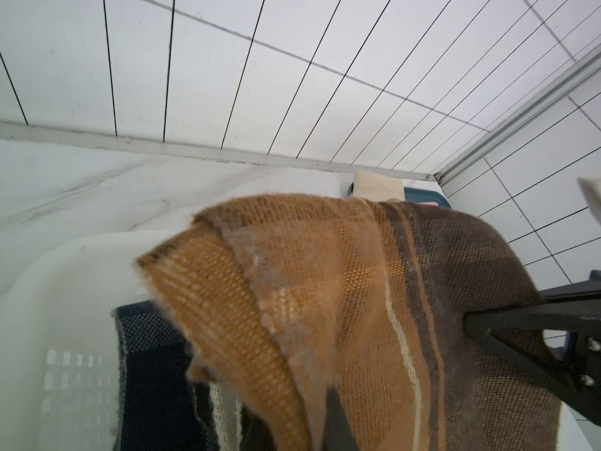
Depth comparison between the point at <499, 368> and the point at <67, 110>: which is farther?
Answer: point at <67, 110>
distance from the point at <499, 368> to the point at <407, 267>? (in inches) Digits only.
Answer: 3.4
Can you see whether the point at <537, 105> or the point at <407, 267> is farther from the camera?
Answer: point at <537, 105>
